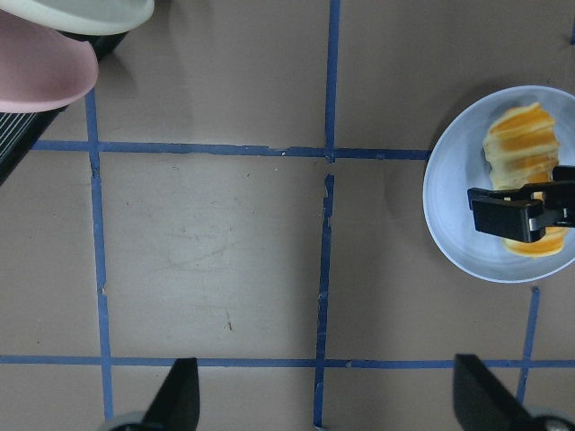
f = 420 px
Operator: Is the plate at pixel column 83, row 17 positioned to the left or right of the gripper in this frame?
Robot: left
